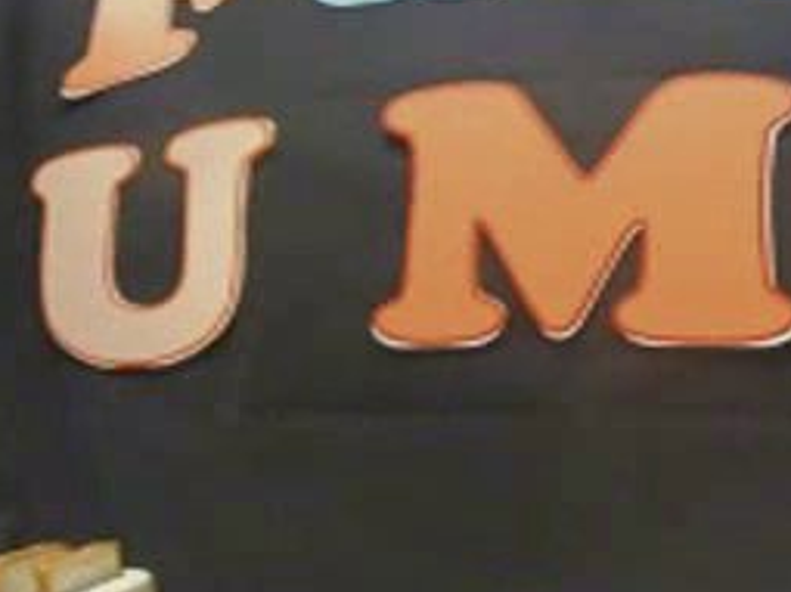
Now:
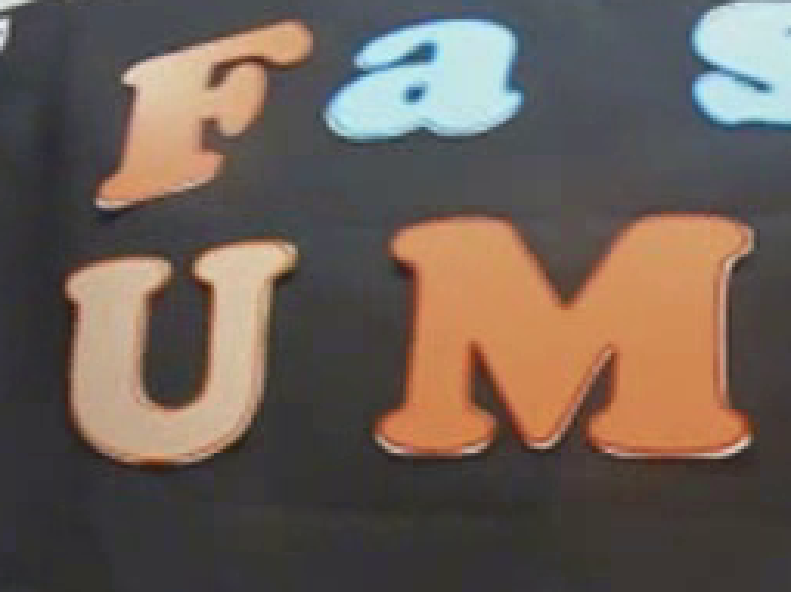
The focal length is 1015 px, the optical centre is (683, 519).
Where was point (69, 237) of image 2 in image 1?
[35, 131]
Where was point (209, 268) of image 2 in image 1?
[182, 151]
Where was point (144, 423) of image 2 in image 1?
[118, 323]
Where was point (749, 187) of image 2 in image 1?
out of view
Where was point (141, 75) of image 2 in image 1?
out of view
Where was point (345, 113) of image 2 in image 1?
out of view
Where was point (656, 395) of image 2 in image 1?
[691, 276]
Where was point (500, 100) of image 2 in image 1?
out of view
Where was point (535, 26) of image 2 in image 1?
out of view
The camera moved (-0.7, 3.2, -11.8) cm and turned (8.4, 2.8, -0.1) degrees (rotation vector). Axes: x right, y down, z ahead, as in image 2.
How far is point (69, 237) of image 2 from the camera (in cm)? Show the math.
Match in image 1: (35, 131)
Lens distortion: too large to triangulate
Estimated depth ≈ 95.7 cm
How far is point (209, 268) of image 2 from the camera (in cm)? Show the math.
Match in image 1: (182, 151)
Lens distortion: too large to triangulate
Estimated depth ≈ 94.7 cm
